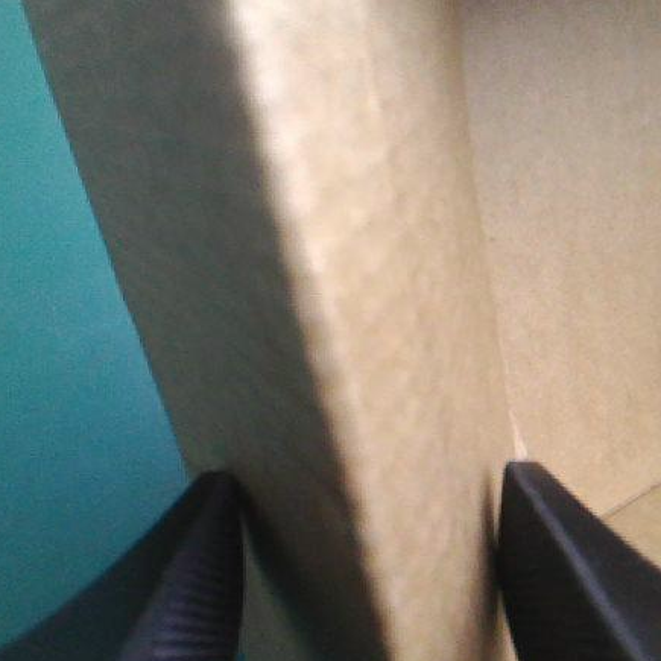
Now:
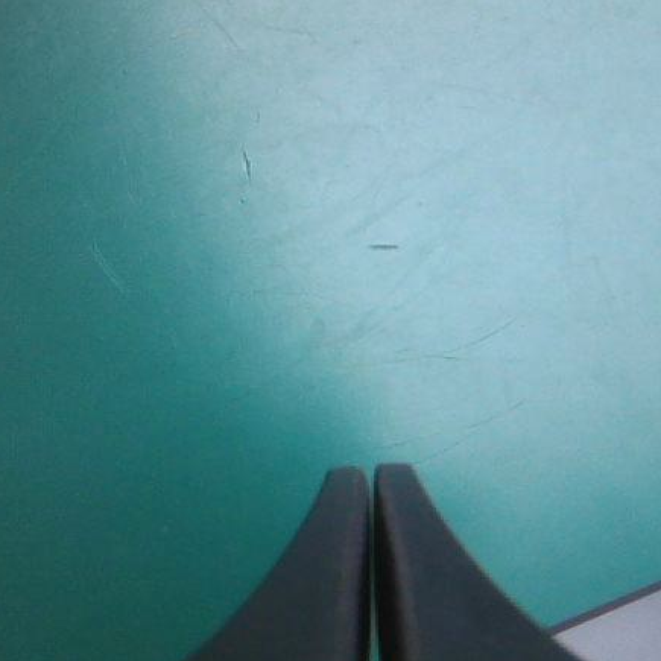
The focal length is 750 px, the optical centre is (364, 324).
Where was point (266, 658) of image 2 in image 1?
on the gripper
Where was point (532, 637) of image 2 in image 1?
on the gripper
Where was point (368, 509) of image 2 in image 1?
on the gripper
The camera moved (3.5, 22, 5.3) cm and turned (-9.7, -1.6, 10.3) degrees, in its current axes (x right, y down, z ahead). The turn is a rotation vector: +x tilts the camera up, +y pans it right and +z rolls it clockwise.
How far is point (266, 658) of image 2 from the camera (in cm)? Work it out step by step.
Same point in image 1: it moves with the camera, so can't triangulate
Depth by eye ~ 6.8 cm
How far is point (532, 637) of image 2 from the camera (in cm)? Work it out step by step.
Same point in image 1: it moves with the camera, so can't triangulate
Depth by eye ~ 7.2 cm
